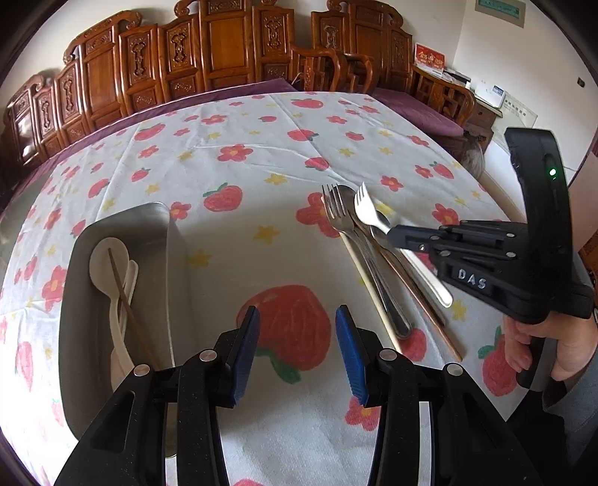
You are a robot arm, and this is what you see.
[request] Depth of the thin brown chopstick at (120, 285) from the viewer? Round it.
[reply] Estimated at 7 inches.
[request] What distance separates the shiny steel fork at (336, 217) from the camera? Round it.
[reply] I'd estimate 10 inches.
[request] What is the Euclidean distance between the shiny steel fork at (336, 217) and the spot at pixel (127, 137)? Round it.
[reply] 21 inches
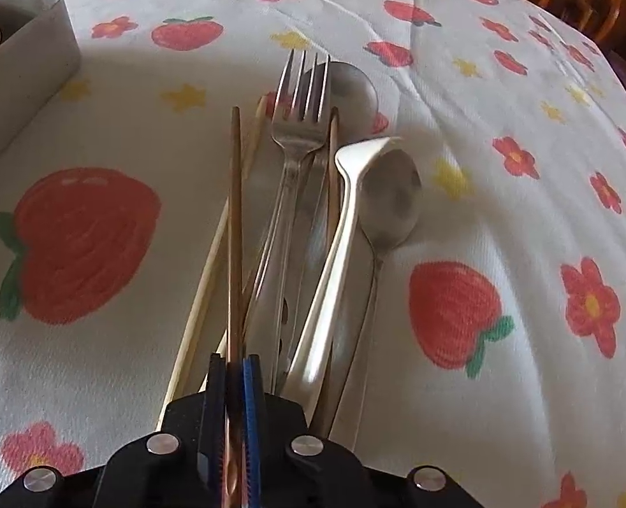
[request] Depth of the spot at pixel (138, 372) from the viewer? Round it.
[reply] Estimated at 5 inches.
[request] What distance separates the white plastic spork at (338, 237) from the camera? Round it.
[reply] I'd estimate 6 inches.
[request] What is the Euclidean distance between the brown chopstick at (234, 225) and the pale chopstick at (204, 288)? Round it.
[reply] 1 inch
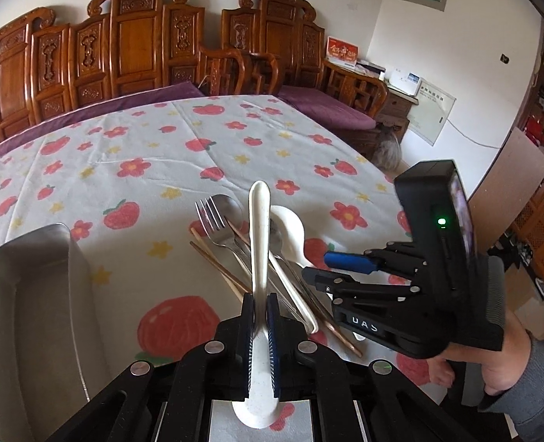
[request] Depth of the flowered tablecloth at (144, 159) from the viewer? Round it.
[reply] Estimated at 14 inches.
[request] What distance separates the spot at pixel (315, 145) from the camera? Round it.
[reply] I'd estimate 19 inches.
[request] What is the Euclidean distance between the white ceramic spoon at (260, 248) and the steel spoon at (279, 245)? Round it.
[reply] 6 inches
